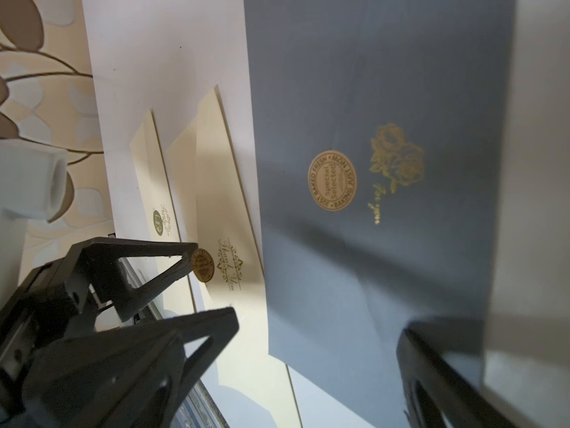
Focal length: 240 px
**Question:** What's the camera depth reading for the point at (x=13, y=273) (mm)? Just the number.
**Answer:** 143

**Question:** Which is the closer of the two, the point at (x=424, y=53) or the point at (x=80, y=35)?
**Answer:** point at (x=424, y=53)

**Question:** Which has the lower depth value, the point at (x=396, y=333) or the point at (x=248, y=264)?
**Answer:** point at (x=396, y=333)

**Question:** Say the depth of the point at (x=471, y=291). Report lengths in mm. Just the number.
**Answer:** 78

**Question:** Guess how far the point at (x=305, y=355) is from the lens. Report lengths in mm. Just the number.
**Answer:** 143

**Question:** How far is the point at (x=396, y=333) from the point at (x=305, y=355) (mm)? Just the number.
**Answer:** 65

